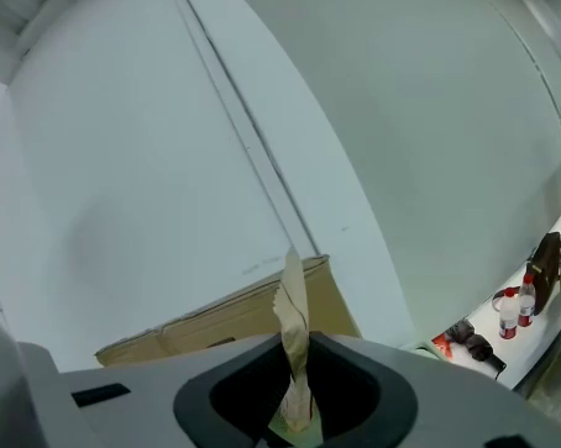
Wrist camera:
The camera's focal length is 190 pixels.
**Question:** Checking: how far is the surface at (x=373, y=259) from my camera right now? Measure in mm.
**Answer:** 220 millimetres

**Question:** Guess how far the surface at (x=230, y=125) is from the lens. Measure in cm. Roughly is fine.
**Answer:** 25 centimetres

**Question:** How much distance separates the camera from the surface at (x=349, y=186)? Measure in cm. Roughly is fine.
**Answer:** 22 centimetres

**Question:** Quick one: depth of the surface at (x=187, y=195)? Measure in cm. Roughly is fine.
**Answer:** 26 centimetres

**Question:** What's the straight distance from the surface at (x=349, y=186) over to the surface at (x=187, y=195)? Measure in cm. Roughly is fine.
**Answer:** 22 centimetres

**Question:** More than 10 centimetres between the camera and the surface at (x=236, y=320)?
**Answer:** Yes

